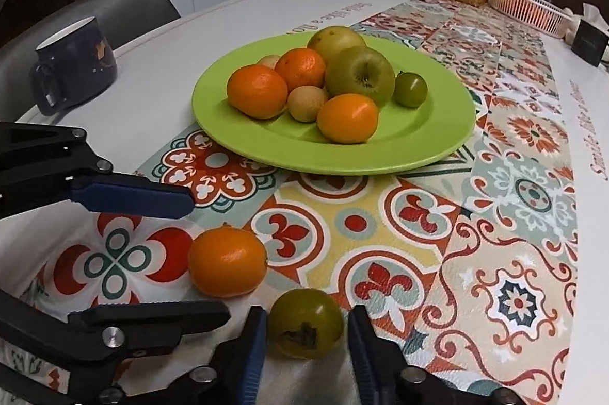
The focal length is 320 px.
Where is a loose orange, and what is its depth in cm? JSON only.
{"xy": [228, 262], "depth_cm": 12.7}
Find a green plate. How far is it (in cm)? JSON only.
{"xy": [447, 122], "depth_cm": 19.8}
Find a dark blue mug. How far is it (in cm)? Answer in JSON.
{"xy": [76, 68], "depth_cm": 23.4}
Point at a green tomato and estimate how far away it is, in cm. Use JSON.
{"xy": [305, 323], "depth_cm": 11.2}
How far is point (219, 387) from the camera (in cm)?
7.6
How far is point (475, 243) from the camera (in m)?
0.160
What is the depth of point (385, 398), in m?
0.073
